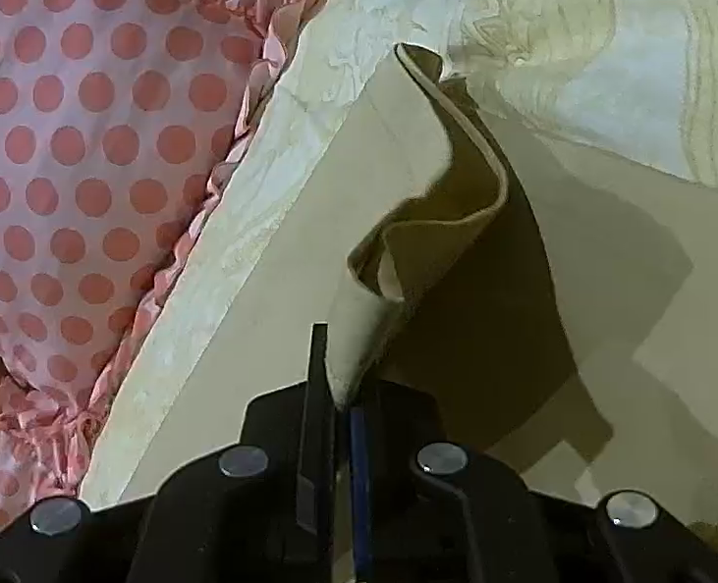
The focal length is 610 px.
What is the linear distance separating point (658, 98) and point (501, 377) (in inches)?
2.92

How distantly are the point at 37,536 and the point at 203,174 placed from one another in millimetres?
389

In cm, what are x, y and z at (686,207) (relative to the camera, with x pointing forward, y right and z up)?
(10.9, 6.6, 1.5)

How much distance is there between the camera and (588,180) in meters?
0.134

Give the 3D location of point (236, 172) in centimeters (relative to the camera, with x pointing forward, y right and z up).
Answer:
(39.1, -8.2, 7.8)

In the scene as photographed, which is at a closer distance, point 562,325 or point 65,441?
point 562,325

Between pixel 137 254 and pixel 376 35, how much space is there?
26.4 centimetres

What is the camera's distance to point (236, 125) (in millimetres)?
419

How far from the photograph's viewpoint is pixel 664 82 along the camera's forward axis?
0.122 meters

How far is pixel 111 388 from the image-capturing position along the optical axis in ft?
1.523

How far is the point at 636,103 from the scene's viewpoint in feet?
0.419

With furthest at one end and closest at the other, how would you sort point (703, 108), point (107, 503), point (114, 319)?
point (114, 319), point (107, 503), point (703, 108)

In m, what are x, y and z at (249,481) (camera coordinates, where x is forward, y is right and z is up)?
(0.081, -0.015, -0.027)

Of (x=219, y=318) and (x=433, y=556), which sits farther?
(x=219, y=318)

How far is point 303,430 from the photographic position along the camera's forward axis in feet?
0.316

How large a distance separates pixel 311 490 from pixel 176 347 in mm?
296

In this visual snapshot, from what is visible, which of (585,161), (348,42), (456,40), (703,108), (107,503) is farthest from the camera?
(107,503)

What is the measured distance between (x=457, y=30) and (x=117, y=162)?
0.291m

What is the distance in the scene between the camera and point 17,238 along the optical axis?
0.412 metres

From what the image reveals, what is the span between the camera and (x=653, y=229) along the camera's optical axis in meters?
0.115

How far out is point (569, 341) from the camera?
0.125 metres

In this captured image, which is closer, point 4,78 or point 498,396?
point 498,396
